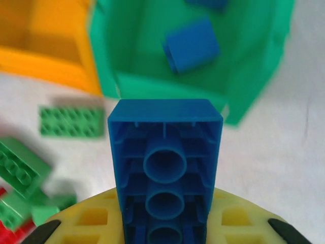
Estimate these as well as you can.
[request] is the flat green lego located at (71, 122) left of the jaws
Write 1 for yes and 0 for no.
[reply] 1
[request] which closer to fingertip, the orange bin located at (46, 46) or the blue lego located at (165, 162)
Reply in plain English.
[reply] That's the blue lego.
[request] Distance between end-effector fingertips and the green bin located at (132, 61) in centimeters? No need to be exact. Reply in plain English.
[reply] approx 14cm
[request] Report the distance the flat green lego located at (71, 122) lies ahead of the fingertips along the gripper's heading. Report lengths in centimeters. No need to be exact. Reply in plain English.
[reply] 11cm more.
